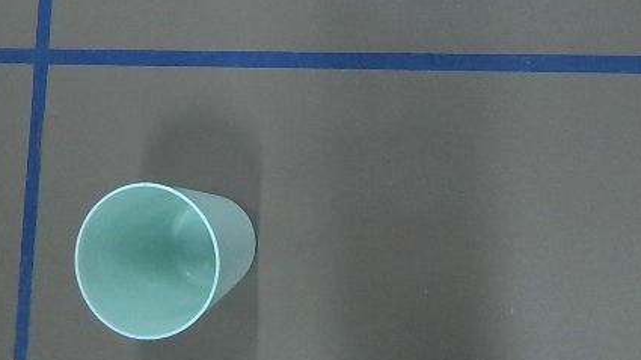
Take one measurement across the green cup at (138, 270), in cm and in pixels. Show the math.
True size ≈ 8.4 cm
Edge pixels: (95, 315), (214, 195)
Size in the image = √((214 − 95)² + (315 − 195)²) = 169 px
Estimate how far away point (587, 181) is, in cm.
39.0
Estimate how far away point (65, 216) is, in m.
0.446
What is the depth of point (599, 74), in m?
0.392
